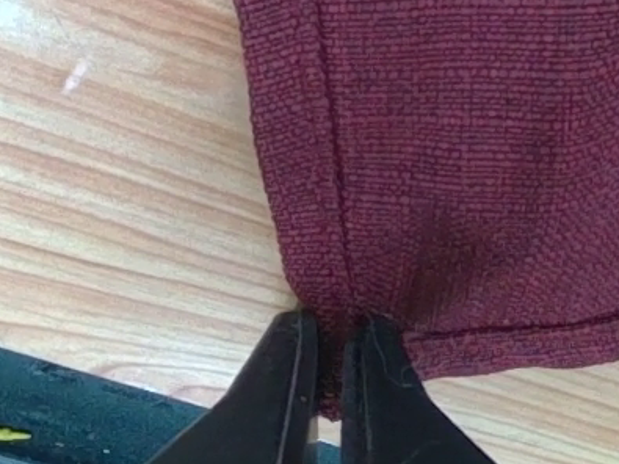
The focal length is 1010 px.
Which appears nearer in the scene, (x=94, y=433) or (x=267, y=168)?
(x=267, y=168)

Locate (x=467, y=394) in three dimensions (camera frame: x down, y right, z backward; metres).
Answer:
(0.025, 0.025, -0.158)

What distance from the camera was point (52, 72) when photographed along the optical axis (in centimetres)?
13.1

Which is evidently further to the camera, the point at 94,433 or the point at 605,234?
the point at 94,433

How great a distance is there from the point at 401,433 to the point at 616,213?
58 mm

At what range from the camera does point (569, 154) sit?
0.442 ft

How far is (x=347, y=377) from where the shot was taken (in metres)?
0.122

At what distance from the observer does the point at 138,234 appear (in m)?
0.143

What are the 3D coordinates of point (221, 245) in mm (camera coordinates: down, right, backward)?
(2, -12, -144)

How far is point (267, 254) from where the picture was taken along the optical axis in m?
0.145

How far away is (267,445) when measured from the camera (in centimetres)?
9.5

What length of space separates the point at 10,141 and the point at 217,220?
0.098 feet

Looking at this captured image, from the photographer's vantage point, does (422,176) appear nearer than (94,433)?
Yes

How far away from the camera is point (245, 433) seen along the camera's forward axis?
0.099m

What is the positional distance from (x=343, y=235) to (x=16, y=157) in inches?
1.80

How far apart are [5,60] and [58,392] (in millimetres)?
68

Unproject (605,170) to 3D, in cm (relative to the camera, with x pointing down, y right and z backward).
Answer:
(-0.8, 4.0, -13.6)

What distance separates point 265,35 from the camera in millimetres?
127

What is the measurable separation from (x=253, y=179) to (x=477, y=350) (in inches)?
1.68

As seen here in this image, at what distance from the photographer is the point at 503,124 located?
132 millimetres
